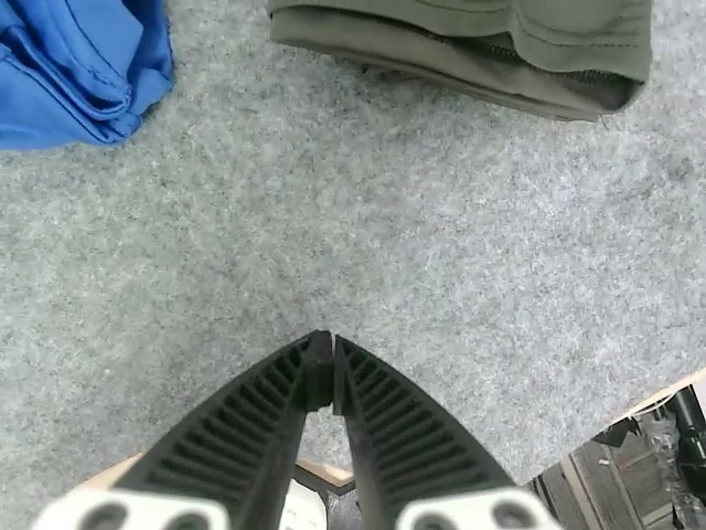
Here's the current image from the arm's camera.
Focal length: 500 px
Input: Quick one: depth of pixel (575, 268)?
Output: 0.241 meters
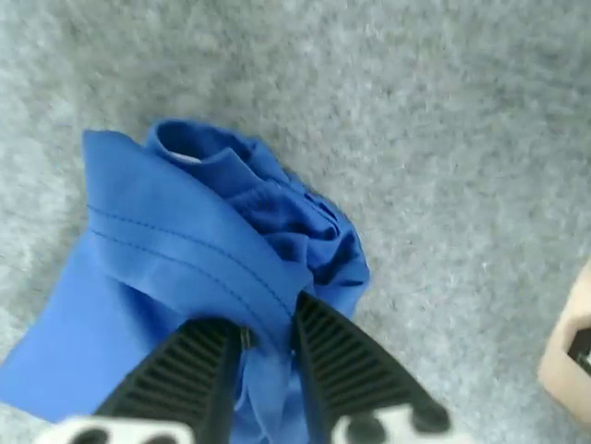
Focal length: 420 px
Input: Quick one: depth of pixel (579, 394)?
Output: 0.201 meters
